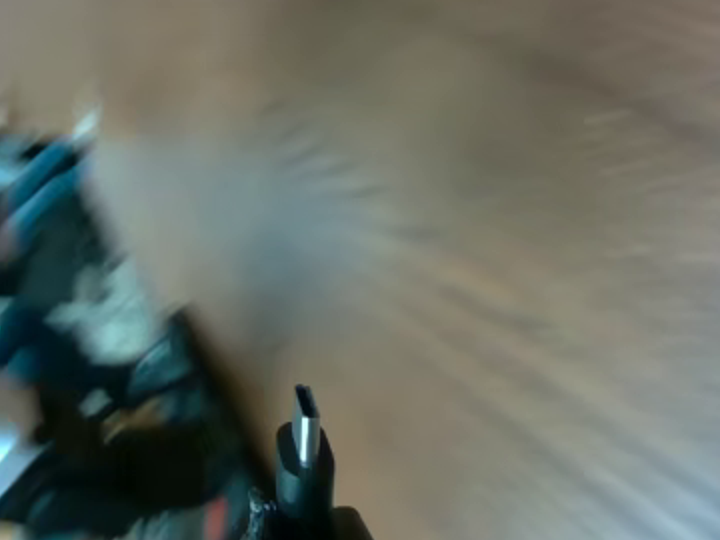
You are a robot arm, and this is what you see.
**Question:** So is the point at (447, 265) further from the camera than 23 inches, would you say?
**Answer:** no

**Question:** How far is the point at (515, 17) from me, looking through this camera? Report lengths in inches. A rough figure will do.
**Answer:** around 11 inches

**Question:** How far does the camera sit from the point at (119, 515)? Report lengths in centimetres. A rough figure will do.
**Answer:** around 37 centimetres

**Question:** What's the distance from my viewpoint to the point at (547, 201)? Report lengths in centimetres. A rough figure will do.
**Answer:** around 26 centimetres

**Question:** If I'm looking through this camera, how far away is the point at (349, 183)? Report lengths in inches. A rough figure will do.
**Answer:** around 14 inches

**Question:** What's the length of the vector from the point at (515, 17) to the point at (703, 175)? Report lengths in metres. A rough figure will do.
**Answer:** around 0.10 metres

